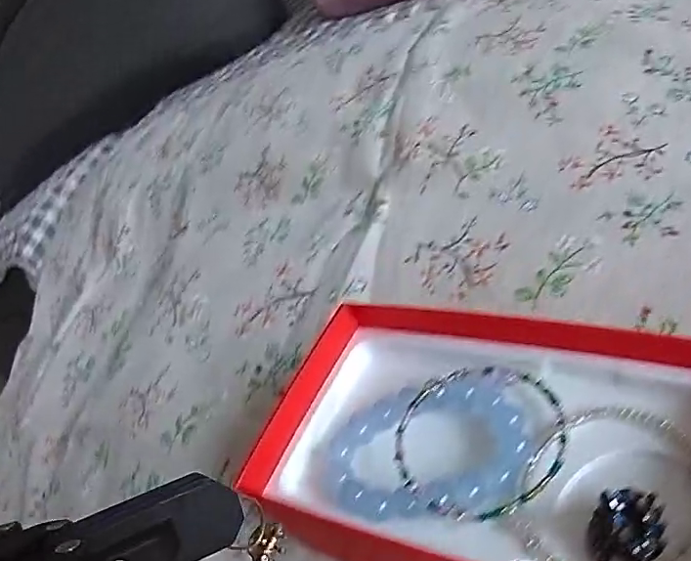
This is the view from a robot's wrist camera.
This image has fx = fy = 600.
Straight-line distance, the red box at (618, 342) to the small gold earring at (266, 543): 17 centimeters.
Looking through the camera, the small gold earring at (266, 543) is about 25 centimeters away.
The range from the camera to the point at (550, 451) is 19 centimeters.
